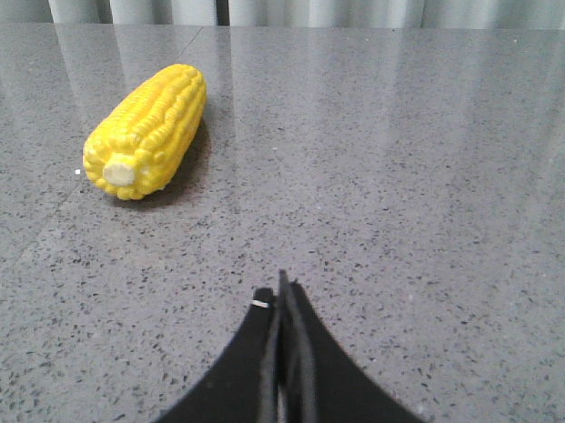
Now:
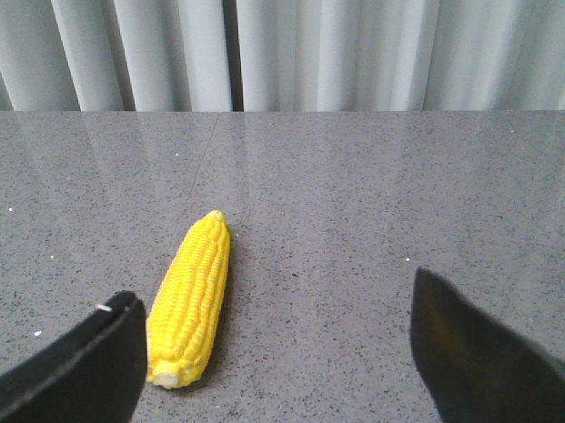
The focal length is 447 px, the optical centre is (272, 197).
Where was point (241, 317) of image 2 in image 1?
[217, 156]
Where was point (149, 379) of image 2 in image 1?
[100, 184]
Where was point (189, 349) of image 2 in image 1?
[149, 140]
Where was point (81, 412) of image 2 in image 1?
on the gripper
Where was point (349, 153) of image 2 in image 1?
[343, 52]
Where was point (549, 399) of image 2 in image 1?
on the gripper
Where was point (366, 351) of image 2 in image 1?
[361, 181]
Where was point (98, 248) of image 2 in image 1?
[56, 107]
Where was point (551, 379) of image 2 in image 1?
on the gripper
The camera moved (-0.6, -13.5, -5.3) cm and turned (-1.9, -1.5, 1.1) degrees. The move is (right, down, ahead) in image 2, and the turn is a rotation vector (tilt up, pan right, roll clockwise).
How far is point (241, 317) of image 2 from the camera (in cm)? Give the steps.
In image 1: (217, 156)
Lens distortion: small
Without the rotation = (217, 156) rotated by (1.9, 1.5, -1.1) degrees = (228, 142)
Parallax in y = 142 − 317 = -175 px
Pixels from centre = 142 − 197 = -55 px
Depth = (focal length × move down − pixels from centre × move ahead) / parallax = (447 × (-13.5) − (-55) × (-5.3)) / (-175) = (-6034.5 − 291.5) / (-175) = -6326 / (-175) = 36.1 cm
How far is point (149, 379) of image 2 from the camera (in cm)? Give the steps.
In image 1: (100, 184)
Lens distortion: small
Without the rotation = (100, 184) rotated by (1.9, 1.5, -1.1) degrees = (113, 173)
Parallax in y = 173 − 379 = -206 px
Pixels from centre = 173 − 197 = -24 px
Depth = (focal length × move down − pixels from centre × move ahead) / parallax = (447 × (-13.5) − (-24) × (-5.3)) / (-206) = (-6034.5 − 127.2) / (-206) = -6161.7 / (-206) = 29.9 cm
